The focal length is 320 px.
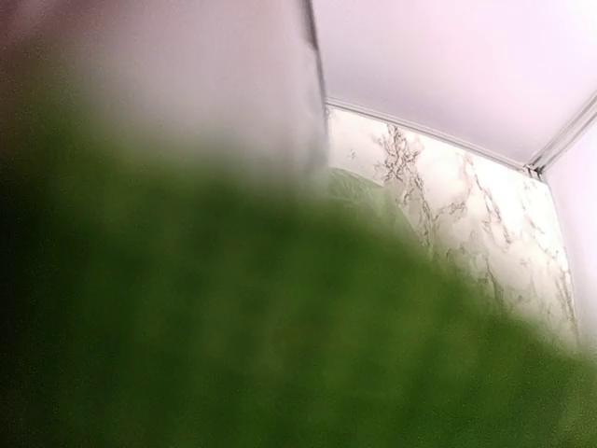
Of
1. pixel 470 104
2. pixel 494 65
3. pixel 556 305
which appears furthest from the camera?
pixel 470 104

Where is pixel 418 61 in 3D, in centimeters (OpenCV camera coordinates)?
(20.6, -25.8, 44.7)

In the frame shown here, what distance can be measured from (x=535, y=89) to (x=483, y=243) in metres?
0.31

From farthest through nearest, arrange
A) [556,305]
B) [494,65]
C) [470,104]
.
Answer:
[470,104] > [494,65] > [556,305]

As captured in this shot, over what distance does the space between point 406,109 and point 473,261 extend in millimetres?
297

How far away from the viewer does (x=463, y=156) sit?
18.78 inches

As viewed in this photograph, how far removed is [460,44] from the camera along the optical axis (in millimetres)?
404

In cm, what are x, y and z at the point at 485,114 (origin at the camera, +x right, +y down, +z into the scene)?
(35.8, -19.6, 49.5)

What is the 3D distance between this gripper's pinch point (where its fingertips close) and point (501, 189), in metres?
0.52

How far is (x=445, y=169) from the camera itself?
45.2 cm

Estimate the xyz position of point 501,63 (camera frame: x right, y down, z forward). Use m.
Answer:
(0.348, -0.260, 0.408)

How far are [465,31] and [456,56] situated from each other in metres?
0.05

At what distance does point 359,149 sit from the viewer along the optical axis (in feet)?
1.44

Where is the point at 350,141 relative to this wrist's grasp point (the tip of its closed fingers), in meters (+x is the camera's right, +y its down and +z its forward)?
(0.084, -0.165, 0.350)

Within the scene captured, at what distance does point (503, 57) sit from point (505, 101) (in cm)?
9.1

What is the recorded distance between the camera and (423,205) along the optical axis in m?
0.41

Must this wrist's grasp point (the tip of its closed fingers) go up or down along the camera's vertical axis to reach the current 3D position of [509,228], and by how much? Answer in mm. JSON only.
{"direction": "up", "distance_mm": 41}

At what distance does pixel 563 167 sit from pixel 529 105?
15.2 cm

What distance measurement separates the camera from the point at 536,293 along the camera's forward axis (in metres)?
0.37

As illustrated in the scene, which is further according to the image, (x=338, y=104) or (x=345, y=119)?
(x=338, y=104)

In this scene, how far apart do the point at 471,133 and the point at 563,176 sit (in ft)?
0.72

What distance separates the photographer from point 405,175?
0.43m

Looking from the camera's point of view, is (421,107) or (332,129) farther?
(421,107)

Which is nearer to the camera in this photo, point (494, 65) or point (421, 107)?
point (494, 65)

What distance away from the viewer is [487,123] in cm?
51.1

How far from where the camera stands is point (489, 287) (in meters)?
0.36
